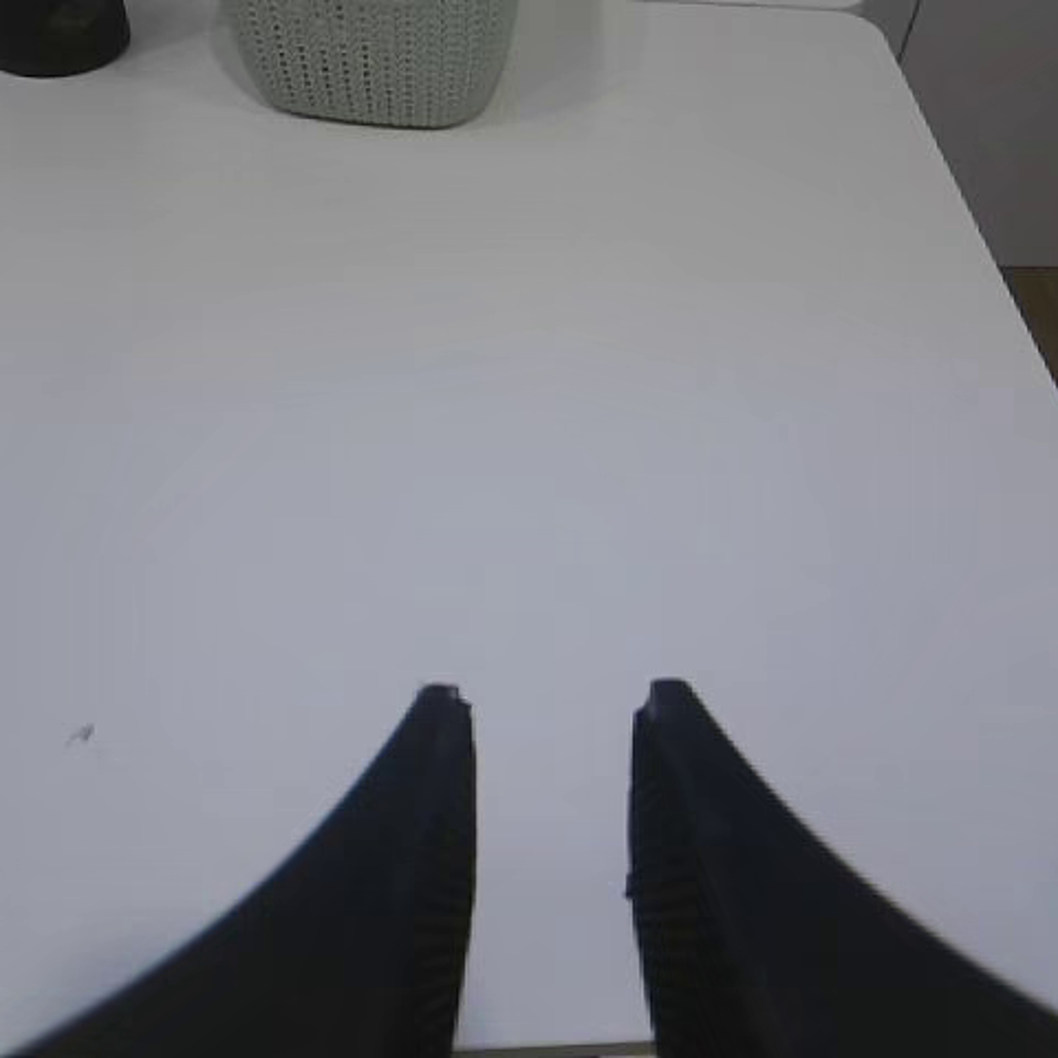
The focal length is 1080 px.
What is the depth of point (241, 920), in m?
0.074
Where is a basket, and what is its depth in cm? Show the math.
Pixel: (415, 65)
Endpoints: (245, 63), (503, 63)
Apparent size = 503 − 245 = 258 px
Physical size ≈ 13.0 cm
Distance from the camera = focal length × physical size ÷ apparent size = 1080 × 13.0 ÷ 258 = 54.4 cm
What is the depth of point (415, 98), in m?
0.552
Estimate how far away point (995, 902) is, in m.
0.337
